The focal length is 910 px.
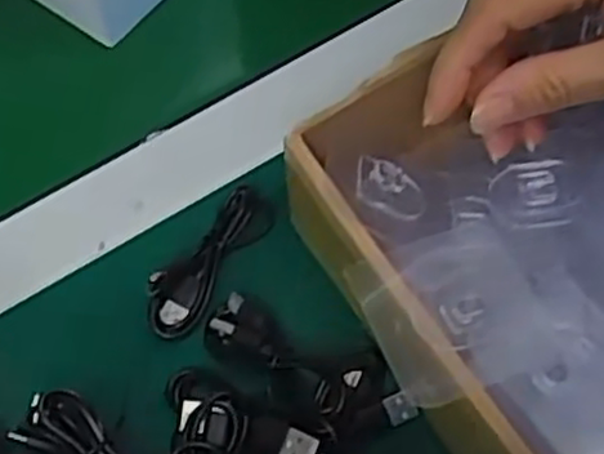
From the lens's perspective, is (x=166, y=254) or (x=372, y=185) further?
(x=166, y=254)

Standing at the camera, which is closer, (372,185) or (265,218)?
(372,185)

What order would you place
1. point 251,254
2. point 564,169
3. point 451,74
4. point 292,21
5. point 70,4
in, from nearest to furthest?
point 451,74 < point 564,169 < point 251,254 < point 70,4 < point 292,21

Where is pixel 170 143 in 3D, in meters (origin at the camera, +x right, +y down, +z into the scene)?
(-0.063, -0.040, 0.434)

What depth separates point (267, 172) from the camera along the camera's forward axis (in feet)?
1.392

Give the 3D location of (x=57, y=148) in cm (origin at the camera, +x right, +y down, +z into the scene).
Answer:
(-18.4, -5.9, 67.7)

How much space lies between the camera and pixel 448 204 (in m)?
0.367

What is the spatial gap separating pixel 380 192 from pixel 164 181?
126mm

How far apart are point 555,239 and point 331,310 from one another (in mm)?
95

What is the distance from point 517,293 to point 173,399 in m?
0.142

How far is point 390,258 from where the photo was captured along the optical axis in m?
0.320

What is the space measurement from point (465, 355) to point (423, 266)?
3.4cm

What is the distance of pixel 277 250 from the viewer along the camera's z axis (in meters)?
0.402

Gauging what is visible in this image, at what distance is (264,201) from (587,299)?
15.0 cm

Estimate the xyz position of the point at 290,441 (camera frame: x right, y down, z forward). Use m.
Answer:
(-0.004, 0.081, 0.344)

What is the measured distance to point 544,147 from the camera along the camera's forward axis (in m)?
0.365

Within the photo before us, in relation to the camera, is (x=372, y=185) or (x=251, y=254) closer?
(x=372, y=185)

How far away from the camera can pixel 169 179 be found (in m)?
0.429

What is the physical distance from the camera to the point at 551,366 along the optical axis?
0.315 m

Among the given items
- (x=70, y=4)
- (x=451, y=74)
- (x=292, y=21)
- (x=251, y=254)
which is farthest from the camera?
(x=292, y=21)

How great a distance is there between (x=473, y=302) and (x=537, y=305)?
0.027 metres

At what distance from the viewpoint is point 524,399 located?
0.305m

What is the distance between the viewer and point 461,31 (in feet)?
1.030
